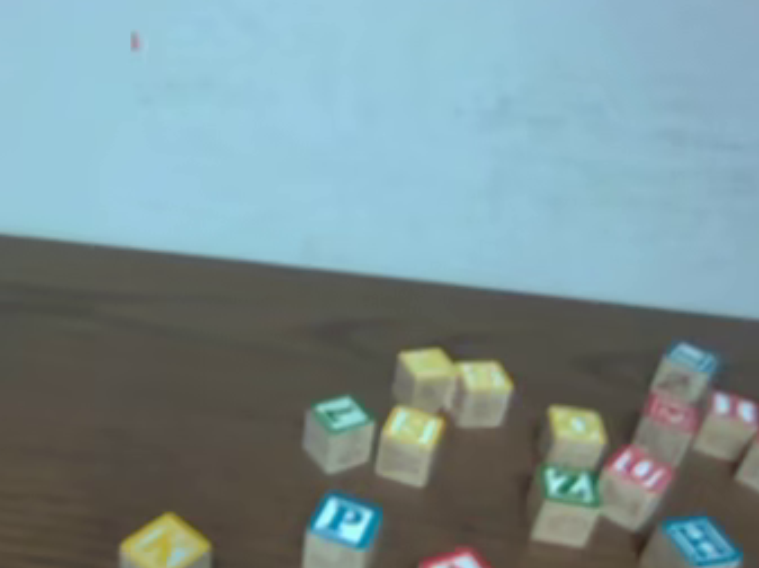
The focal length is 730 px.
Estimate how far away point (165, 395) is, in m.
0.472
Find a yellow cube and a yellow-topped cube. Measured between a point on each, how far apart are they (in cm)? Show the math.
Yellow cube: pixel (483, 382), depth ≈ 45.8 cm
Yellow-topped cube: pixel (424, 384), depth ≈ 46.0 cm
Gap across the image ≈ 3.6 cm
Depth gap = 46.0 - 45.8 = 0.2 cm
Straight-line distance = √(gap across the image² + depth gap²) = √(3.6² + 0.2²) = 3.6 cm
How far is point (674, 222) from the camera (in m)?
0.582
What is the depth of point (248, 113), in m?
0.563
